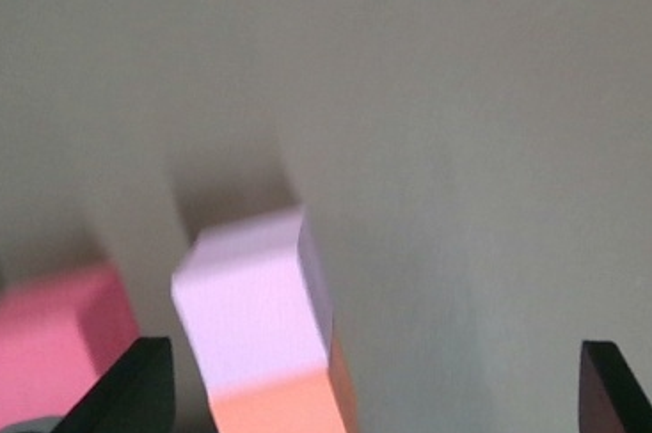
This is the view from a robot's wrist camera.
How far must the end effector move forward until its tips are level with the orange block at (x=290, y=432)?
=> ~0.158 m
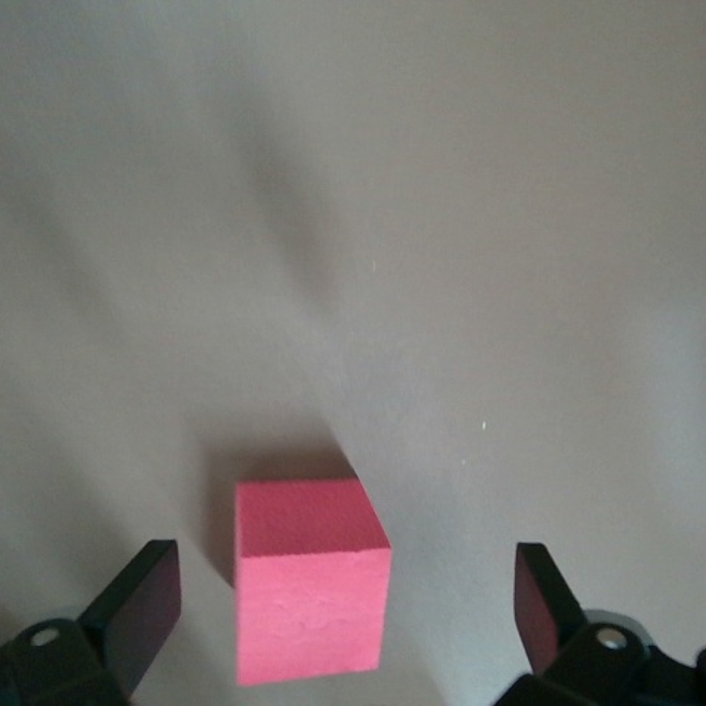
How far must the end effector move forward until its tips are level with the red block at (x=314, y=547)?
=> ~0.058 m
